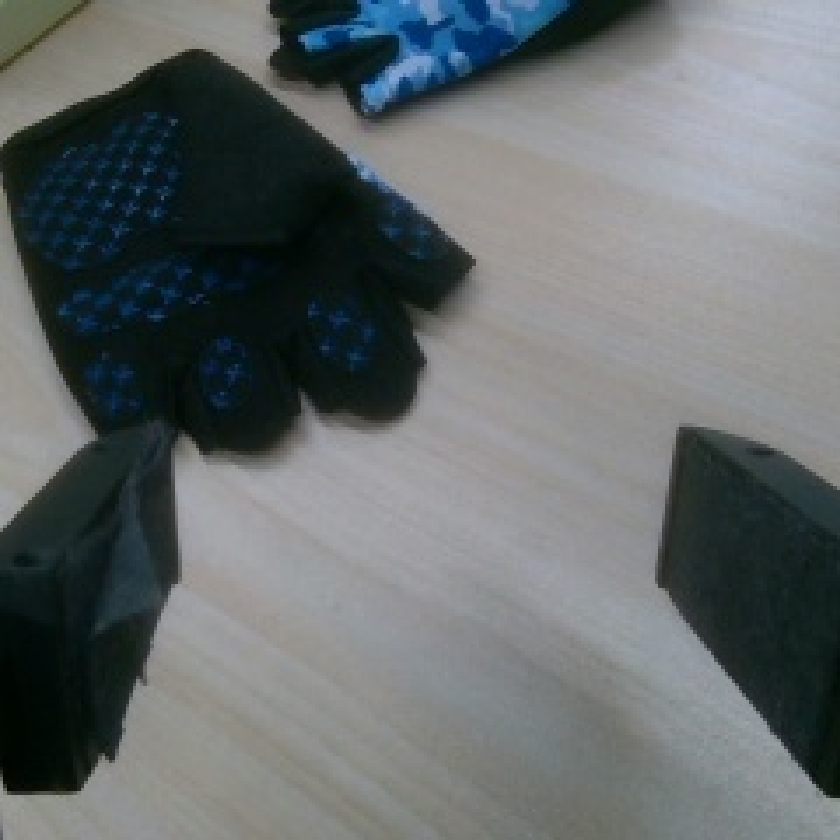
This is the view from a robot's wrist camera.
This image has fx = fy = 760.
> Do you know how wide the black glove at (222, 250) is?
8.4 centimeters
